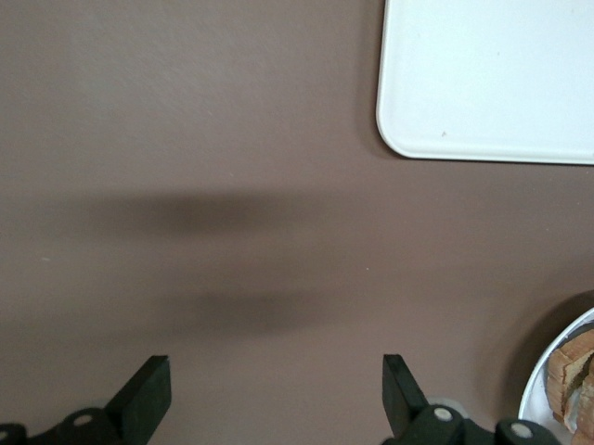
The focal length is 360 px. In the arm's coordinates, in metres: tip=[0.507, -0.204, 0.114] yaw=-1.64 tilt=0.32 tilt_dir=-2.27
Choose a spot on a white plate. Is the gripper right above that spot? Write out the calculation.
White plate: at (535, 410)
Where the gripper would land: (245, 267)
Error right in the picture ≈ 0.296 m
Error up in the picture ≈ -0.194 m
Picture right, in the arm's axes = (cos(yaw), sin(yaw)) = (cos(-1.64), sin(-1.64)) = (-0.069, -0.998)
Picture up, in the arm's axes = (-sin(yaw), cos(yaw)) = (0.998, -0.069)
Move = error right * picture right + error up * picture up = 0.296 * (-0.069, -0.998) + (-0.194) * (0.998, -0.069) = (-0.214, -0.282) m
Target = tip + move = (0.507, -0.204) + (-0.214, -0.282) = (0.293, -0.486) m
Distance to move = sqrt((-0.214)^2 + (-0.282)^2) = 0.354 m
Lined up (within 0.02 m)? 0.354 >= 0.02, so no
